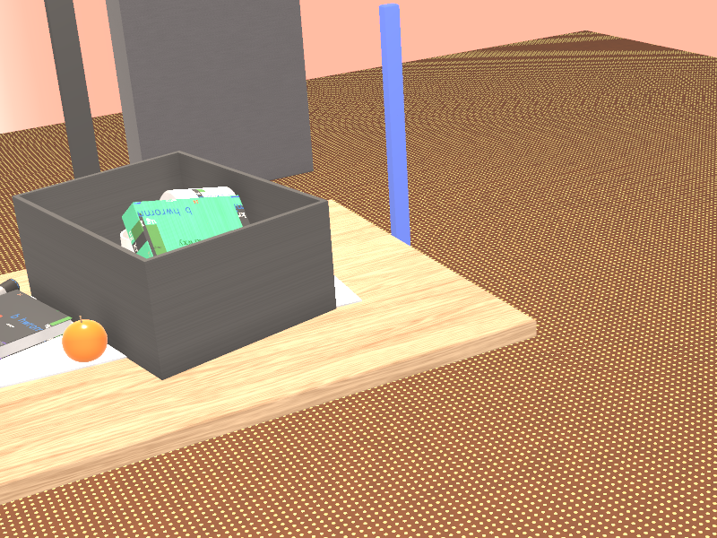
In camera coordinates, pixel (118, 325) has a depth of 1.5 m.
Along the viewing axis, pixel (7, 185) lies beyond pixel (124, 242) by 3.3 m.
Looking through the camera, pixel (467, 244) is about 4.0 m away.
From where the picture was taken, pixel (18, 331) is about 1.5 m away.
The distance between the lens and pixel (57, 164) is 5.3 m.
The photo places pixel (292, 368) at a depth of 1.4 m.
